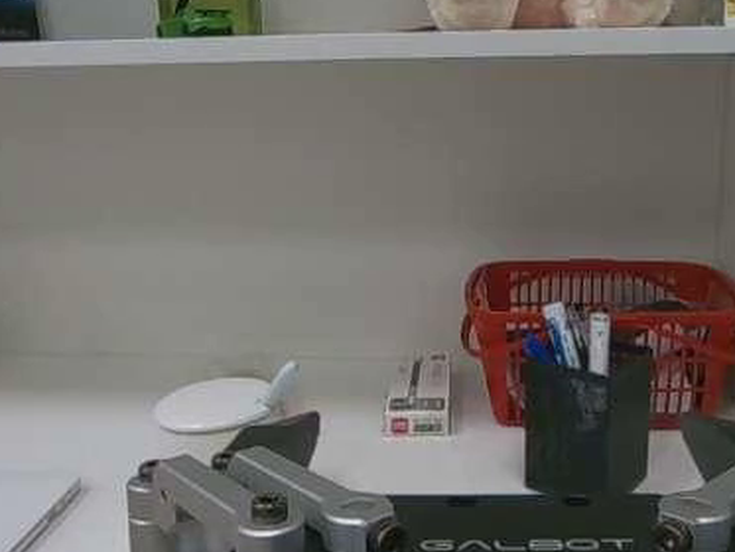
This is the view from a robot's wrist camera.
**How far does the point at column 702, row 231 sit from the point at column 404, row 87, in cm? Tell me briefly.**
Looks like 34.5 cm.

**Would you say the point at column 404, row 87 or the point at column 479, row 470 is farther from the camera? Answer in a sentence.**
It's the point at column 404, row 87.

**Find the distance between the point at column 174, row 137 and the point at column 479, row 470. In cm, please. Tell me briefly.**
Around 48.5 cm, point to point.

**So how far away from us is the point at column 667, row 24 in this picture, in cm? Tell me briefly.**
Estimated at 63.6 cm.

**How distant is the point at column 647, row 375 from the point at column 168, row 73, in cm? Tell me briefly.**
~49.9 cm

**Please report the distance between the lens and the point at column 647, row 375. In cm, please. Answer in a sentence.**
I'd estimate 57.0 cm.

**How much depth separates the point at column 168, row 73 from the point at column 174, row 137, in cm? Answer in a sentence.**
Depth difference is 12.7 cm.

**what is distance of the point at column 702, row 231 to the camera
In cm, please. Tell me briefly.**
77.8 cm from the camera.

